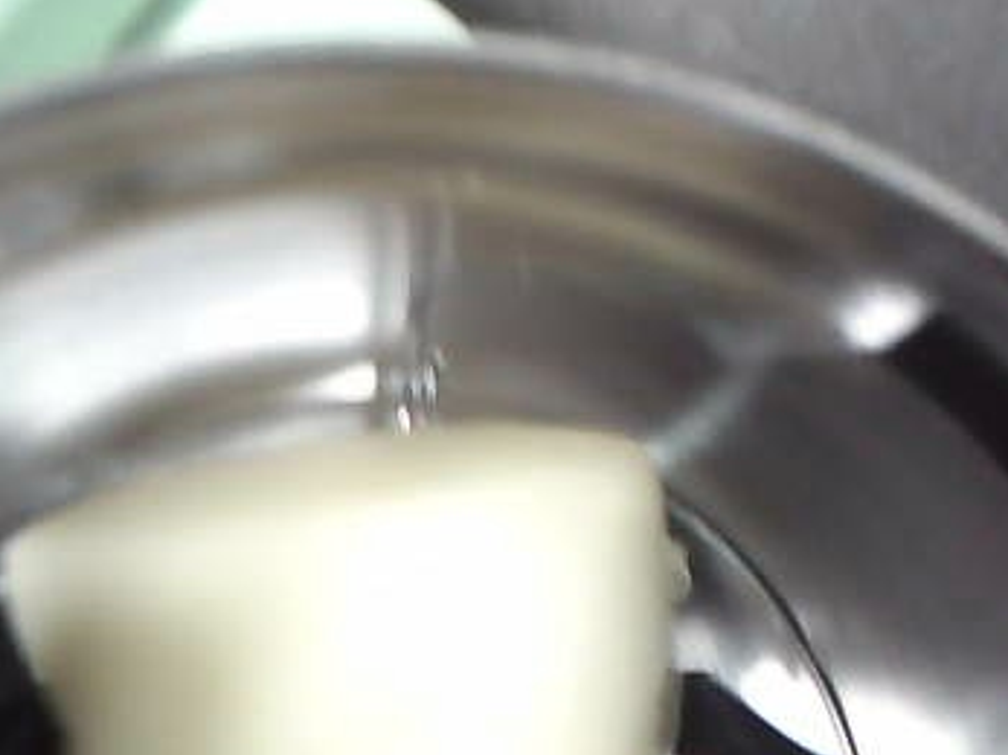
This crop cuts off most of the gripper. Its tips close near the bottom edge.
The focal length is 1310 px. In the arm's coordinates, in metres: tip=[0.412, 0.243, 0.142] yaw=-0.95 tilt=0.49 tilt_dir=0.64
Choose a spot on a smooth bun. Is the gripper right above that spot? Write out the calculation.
Smooth bun: pixel (350, 675)
Going straight down, the gripper lands at: (379, 722)
Offset right in the image: about -0.003 m
Offset up in the image: about 0.006 m
Image right, in the arm's axes = (cos(yaw), sin(yaw)) = (cos(-0.95), sin(-0.95)) = (0.582, -0.813)
Image up, in the arm's axes = (-sin(yaw), cos(yaw)) = (0.813, 0.582)
Move = offset right * image right + offset up * image up = -0.003 * (0.582, -0.813) + 0.006 * (0.813, 0.582) = (0.003, 0.006) m
Goal = tip + move = (0.412, 0.243) + (0.003, 0.006) = (0.415, 0.249) m
Distance to move = sqrt(0.003^2 + 0.006^2) = 0.007 m
Lined up (within 0.02 m)? 0.007 < 0.02, so yes
